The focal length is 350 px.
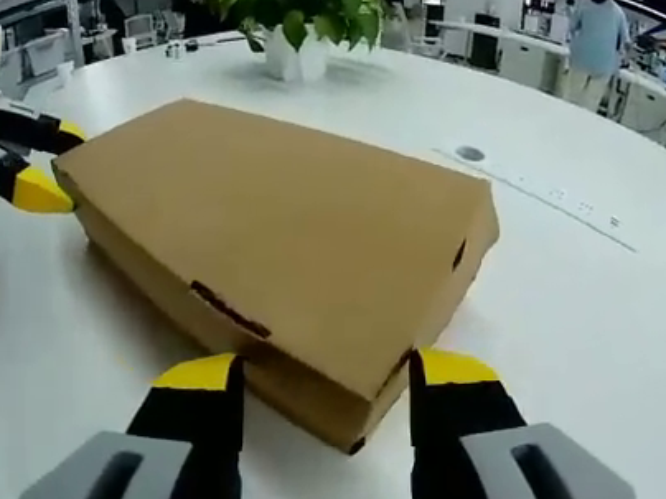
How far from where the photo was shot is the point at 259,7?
0.529m

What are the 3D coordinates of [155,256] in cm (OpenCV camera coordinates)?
(-7.5, 0.5, 13.5)

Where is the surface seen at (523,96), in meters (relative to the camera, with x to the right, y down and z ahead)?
(0.461, -0.350, 0.681)

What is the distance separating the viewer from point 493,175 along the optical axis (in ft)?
1.258

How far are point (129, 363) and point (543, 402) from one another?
0.263 metres

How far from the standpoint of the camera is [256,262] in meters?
0.135

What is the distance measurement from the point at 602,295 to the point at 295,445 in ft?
0.884

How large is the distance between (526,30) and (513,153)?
5.511 metres

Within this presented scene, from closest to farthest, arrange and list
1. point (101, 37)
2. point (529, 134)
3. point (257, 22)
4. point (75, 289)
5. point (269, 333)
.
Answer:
1. point (269, 333)
2. point (75, 289)
3. point (529, 134)
4. point (257, 22)
5. point (101, 37)

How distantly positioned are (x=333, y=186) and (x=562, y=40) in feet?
18.261

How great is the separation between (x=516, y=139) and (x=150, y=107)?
2.173ft

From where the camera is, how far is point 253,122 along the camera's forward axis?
23.6 cm

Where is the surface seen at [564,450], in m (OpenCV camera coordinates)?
(0.049, 0.045, 0.052)

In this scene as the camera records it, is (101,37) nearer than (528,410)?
No

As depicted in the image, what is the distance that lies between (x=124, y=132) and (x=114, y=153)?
0.123 ft

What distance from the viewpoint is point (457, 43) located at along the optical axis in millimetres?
3888

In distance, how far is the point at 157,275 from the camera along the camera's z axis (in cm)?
14.7

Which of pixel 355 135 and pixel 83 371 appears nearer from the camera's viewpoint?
pixel 83 371

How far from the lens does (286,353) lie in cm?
10.7

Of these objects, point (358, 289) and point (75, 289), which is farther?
point (75, 289)

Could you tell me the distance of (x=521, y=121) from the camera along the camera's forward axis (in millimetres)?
547

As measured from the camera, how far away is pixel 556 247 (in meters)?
0.284

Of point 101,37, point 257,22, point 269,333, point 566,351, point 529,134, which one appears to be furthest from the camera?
point 101,37
